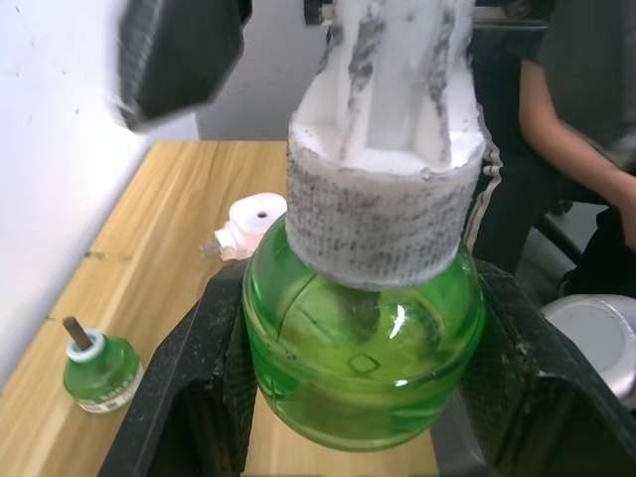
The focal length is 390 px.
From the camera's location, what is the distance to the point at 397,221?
0.162 feet

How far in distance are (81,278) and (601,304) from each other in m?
0.426

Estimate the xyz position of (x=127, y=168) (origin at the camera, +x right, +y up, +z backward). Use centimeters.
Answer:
(-22.0, 7.8, -46.0)

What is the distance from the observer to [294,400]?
6.7 centimetres

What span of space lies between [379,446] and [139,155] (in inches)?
19.44

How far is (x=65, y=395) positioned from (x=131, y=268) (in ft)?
0.384

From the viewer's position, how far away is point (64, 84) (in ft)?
1.140

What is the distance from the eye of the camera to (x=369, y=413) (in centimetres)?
6.3

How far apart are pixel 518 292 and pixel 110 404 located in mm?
266

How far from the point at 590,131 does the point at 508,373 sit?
4.4 cm

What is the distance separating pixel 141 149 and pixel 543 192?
0.750m

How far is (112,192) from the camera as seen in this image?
429 millimetres

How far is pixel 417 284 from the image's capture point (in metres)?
0.057

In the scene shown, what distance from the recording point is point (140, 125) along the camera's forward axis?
62mm

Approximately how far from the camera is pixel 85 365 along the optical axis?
0.236 metres

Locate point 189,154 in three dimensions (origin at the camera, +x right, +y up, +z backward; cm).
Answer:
(-16.0, 10.2, -49.8)

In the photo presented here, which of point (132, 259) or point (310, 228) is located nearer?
point (310, 228)

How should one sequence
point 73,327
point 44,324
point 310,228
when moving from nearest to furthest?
point 310,228
point 73,327
point 44,324

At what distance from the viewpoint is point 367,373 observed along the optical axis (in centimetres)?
6.0

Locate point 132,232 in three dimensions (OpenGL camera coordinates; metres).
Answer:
(-0.182, 0.002, -0.390)

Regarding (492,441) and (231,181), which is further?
(231,181)

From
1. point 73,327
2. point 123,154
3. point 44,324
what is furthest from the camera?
point 123,154

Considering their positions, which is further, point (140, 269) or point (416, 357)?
point (140, 269)
